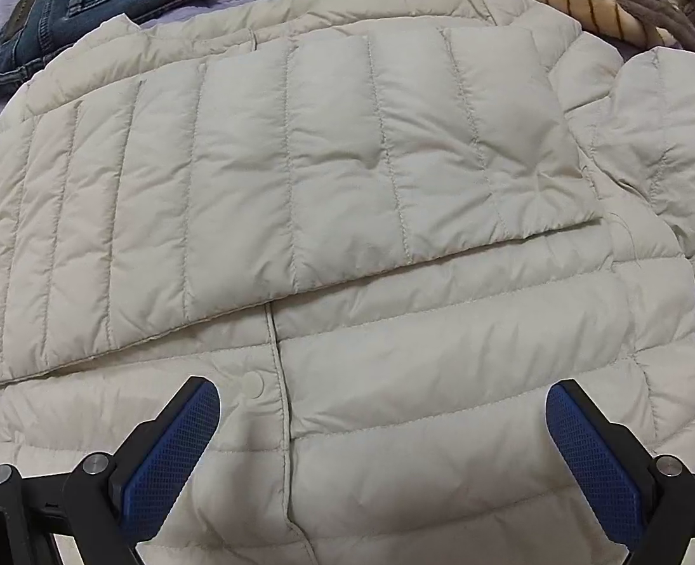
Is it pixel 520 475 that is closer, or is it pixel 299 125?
pixel 520 475

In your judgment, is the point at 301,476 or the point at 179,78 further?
the point at 179,78

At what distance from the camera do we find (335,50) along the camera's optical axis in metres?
0.173

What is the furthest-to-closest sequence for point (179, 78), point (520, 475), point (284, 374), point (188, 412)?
point (179, 78), point (284, 374), point (520, 475), point (188, 412)

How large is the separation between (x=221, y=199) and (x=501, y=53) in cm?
15.4

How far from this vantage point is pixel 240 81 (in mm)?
173

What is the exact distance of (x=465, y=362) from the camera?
134 millimetres

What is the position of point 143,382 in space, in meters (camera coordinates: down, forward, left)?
(0.042, 0.145, 0.086)

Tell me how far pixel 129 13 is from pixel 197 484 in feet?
1.125

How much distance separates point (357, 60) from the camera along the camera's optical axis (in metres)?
0.169

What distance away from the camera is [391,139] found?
160 millimetres

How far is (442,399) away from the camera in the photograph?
5.18 inches

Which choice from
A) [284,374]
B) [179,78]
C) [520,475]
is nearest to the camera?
[520,475]

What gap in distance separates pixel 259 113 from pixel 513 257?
12.7 cm

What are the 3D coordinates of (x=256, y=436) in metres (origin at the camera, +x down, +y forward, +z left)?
(0.058, 0.137, 0.035)

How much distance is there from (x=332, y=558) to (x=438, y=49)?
0.753 feet

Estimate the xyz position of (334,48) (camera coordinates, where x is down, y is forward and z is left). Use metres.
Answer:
(-0.118, 0.174, 0.009)

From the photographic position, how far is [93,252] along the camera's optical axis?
0.149 metres

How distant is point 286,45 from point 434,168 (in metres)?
0.109

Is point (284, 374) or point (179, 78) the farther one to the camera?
point (179, 78)

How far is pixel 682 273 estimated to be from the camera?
0.451 feet

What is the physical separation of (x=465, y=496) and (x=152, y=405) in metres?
0.126

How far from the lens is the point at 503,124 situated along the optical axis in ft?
0.529
